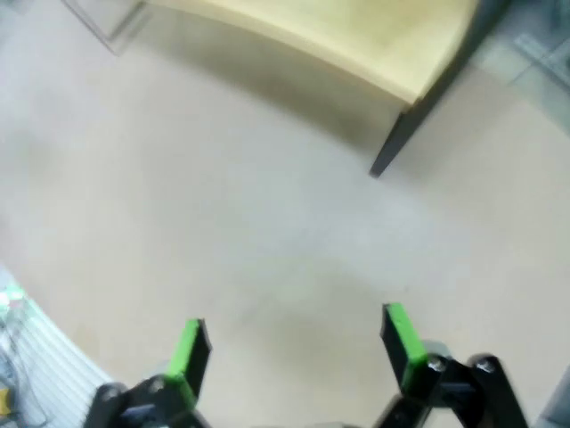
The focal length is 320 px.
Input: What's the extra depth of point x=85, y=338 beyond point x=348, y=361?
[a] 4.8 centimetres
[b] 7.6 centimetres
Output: [b] 7.6 centimetres
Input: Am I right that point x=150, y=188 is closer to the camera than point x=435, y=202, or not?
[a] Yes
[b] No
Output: [b] No
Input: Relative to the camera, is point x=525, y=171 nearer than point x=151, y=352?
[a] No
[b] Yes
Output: [b] Yes
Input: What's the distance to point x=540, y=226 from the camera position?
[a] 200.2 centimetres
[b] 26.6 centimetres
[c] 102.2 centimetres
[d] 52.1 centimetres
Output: [b] 26.6 centimetres
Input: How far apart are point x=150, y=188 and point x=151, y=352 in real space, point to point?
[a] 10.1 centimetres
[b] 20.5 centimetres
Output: [b] 20.5 centimetres
